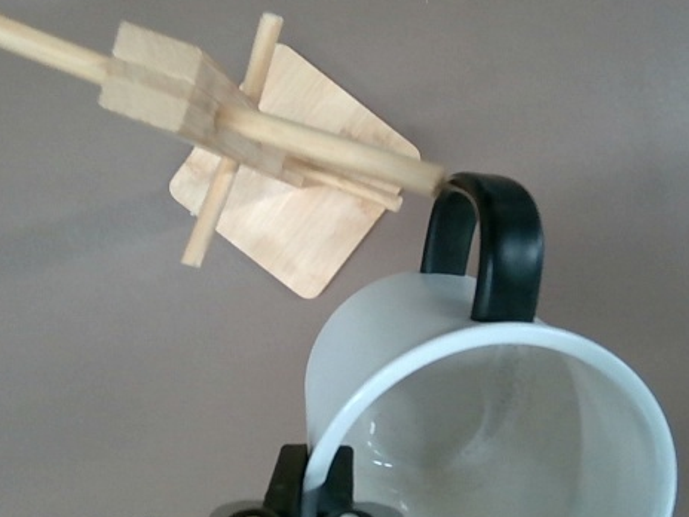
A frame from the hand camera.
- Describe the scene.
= A white mug with a black handle is held at its rim by black gripper jaws. Beside it is a wooden stand with a square base and several round pegs. Both are seen against a plain grey-brown surface.
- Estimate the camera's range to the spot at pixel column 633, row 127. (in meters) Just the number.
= 0.491
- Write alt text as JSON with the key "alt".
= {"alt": "A gripper holding a white mug with a black handle next to a wooden peg stand"}
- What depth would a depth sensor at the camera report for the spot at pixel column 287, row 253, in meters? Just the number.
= 0.499
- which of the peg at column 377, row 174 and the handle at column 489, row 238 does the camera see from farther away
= peg
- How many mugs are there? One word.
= One
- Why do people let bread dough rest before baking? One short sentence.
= Resting gives the yeast time to make gas so the dough rises.
